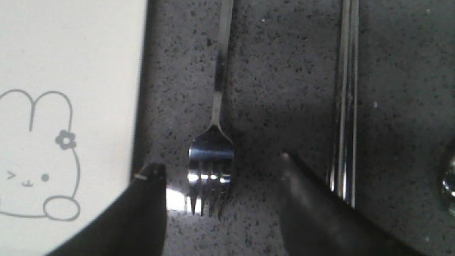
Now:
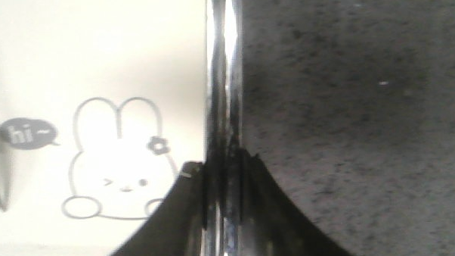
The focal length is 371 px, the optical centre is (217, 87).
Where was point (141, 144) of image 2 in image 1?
[50, 137]
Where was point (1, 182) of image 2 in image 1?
out of view
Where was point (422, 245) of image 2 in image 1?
out of view
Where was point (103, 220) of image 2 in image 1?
[0, 217]
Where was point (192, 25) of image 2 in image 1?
[113, 28]
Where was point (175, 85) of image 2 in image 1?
[91, 81]
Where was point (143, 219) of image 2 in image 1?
[41, 217]
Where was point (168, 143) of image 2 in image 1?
[75, 138]
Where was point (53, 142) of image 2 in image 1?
out of view
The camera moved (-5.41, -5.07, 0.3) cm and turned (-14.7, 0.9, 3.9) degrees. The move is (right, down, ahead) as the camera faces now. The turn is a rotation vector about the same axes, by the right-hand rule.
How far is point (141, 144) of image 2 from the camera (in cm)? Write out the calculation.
Match in image 1: (50, 137)
Lens distortion: small
With the camera's turn undone = (50, 137) rotated by (14.7, -0.9, -3.9) degrees = (44, 53)
Shift in x = 44 − 141 = -97 px
Pixels from centre = 44 − 217 = -173 px
Depth = (focal length × move right − pixels from centre × move ahead) / shift = (371 × (-5.41) − (-173) × 0.3) / (-97) = (-2007.11 − (-51.9)) / (-97) = -1955.21 / (-97) = 20.2 cm
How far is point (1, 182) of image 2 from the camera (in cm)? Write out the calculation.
Match in image 1: out of view, so can't triangulate
Estimated depth ≈ 21.1 cm
